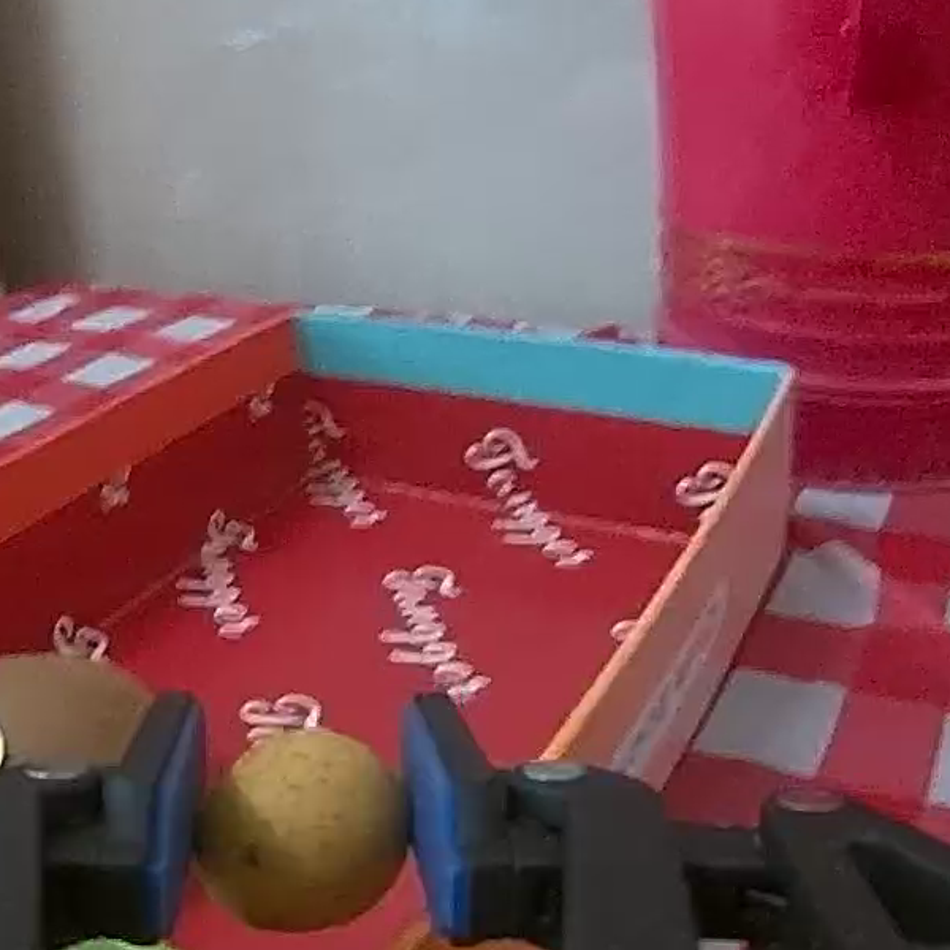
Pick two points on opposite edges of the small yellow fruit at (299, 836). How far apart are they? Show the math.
Physical size ~ 2.2 cm
Opposite edges: (229, 907), (378, 758)
Size in pixels = sqrt((378 - 229)**2 + (907 - 758)**2) = 211 px
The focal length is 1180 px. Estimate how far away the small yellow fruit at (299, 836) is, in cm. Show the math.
Depth = focal length * physical size / size in pixels = 1180 * 2.2 / 211 = 12.3 cm
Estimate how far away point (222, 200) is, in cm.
65.6
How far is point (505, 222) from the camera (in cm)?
55.9
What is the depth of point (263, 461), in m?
0.376
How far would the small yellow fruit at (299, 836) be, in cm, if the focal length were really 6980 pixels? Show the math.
Depth = focal length * physical size / size in pixels = 6980 * 2.2 / 211 = 72.8 cm
